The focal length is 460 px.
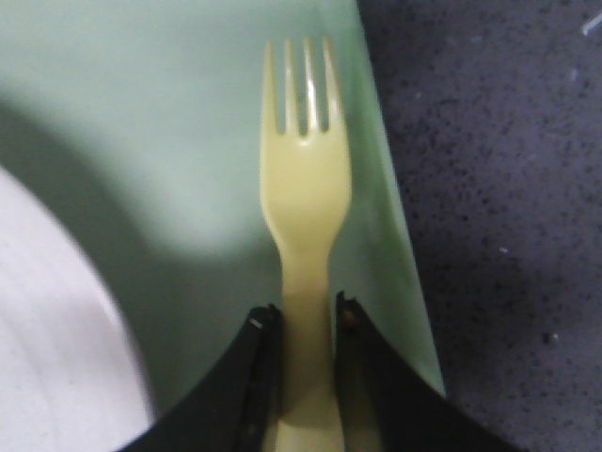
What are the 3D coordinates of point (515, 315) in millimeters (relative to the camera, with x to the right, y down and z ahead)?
(71, 33, 152)

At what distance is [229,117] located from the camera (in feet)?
0.48

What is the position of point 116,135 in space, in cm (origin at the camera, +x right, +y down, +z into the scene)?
(-5.6, -2.5, 14.5)

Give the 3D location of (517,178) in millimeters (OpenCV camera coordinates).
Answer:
(73, -12, 154)

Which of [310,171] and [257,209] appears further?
[257,209]

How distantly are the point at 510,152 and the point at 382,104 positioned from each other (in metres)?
0.04

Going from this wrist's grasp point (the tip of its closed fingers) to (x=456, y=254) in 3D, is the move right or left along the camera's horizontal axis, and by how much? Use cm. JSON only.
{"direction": "right", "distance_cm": 4.9}

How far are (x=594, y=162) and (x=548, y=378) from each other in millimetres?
73

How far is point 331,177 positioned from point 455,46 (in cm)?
7.1

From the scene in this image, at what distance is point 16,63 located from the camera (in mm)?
144

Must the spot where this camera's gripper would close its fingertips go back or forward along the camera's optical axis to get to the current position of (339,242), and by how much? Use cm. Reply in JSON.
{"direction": "forward", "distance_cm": 3.1}

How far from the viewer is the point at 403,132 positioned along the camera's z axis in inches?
6.02

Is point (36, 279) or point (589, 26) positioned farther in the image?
point (589, 26)

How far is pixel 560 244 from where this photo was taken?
0.15m

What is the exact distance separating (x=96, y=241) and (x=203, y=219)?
0.108 feet

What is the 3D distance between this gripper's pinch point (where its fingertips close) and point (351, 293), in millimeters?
34

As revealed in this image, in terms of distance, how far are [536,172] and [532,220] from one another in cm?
1.6

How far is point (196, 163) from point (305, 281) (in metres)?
0.06

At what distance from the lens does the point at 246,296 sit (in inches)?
5.71

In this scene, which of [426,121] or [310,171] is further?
[426,121]

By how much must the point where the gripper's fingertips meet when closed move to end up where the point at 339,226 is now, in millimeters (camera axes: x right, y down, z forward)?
(8, -29, 3)

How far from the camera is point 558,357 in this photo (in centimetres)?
15.3

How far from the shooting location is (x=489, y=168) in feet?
0.51

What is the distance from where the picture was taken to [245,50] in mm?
149

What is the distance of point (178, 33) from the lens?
0.485 ft
